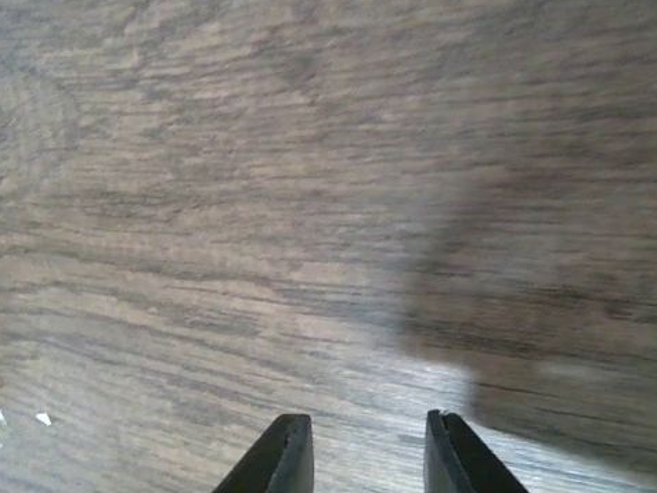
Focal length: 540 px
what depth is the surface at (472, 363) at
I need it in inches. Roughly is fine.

4

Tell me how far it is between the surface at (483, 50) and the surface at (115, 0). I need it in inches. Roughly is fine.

3

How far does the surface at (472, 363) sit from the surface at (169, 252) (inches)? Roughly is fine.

3

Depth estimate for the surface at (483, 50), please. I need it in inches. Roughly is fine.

3

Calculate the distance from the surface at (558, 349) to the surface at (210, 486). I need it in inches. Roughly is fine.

4

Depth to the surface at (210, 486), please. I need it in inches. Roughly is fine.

6

